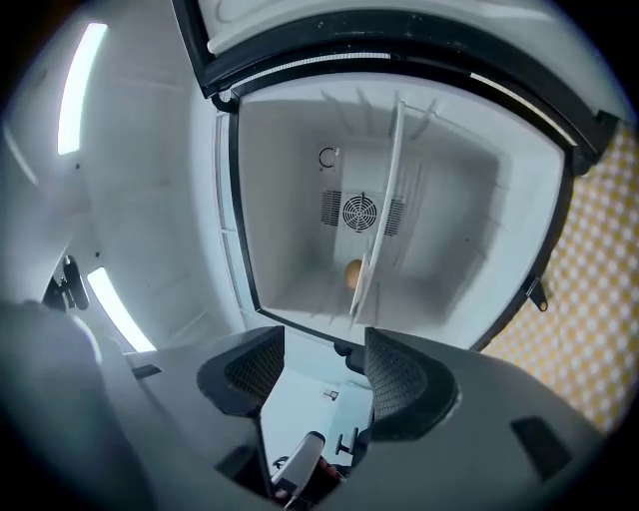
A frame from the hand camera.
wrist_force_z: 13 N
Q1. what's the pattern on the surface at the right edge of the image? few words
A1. yellow and white check

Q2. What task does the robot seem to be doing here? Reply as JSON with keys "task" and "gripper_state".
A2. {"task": "reaching into an open cooler, maybe to pick up or place an item", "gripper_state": "open"}

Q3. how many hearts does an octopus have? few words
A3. three hearts

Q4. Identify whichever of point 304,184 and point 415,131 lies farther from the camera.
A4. Point 304,184 is further away.

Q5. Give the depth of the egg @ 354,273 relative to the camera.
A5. 274 millimeters from the camera.

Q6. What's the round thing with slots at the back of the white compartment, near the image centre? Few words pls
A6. a fan grille or vent

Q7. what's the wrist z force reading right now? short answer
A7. 13 N

